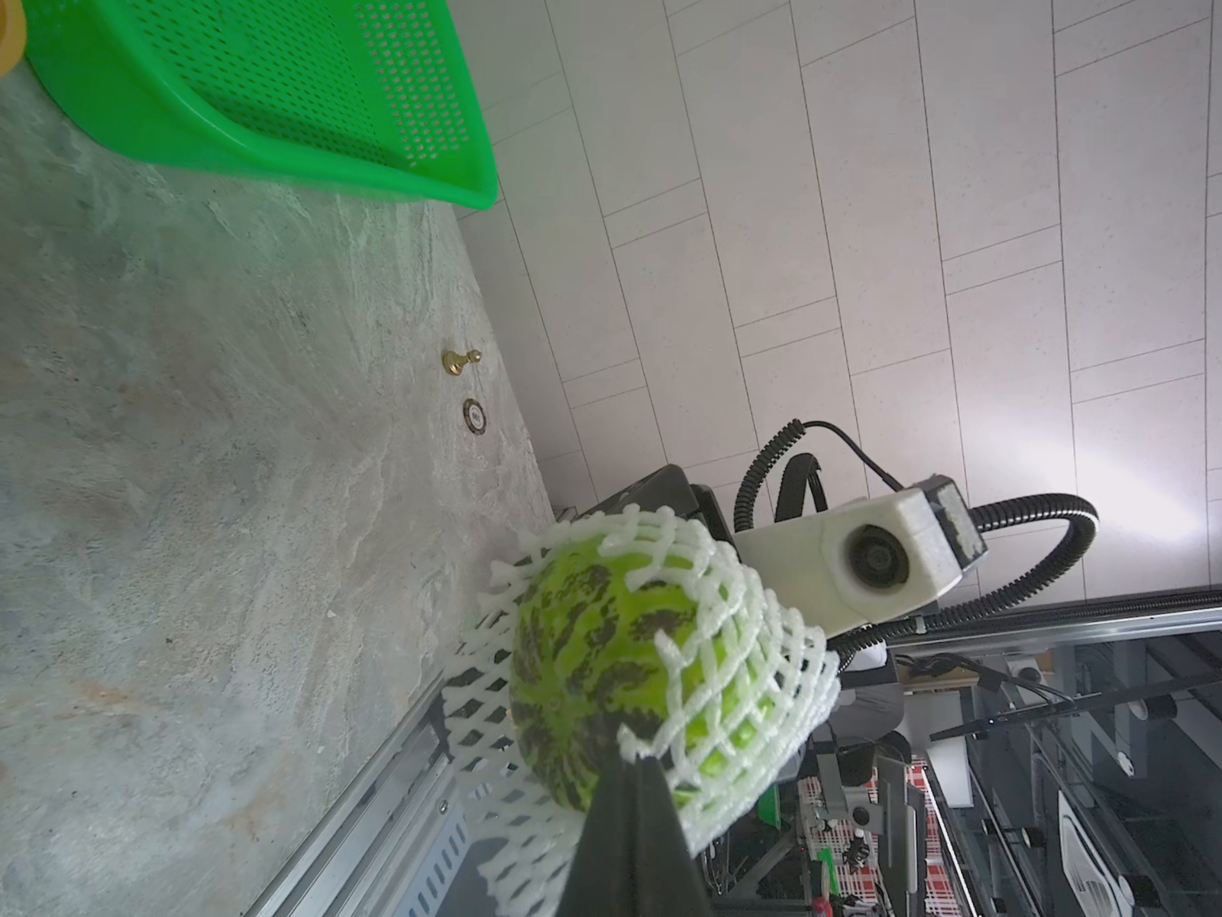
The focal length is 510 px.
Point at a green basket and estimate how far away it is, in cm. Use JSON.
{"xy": [293, 90], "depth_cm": 41.1}
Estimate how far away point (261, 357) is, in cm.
34.6
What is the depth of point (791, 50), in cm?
54.9
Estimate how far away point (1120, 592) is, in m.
0.650
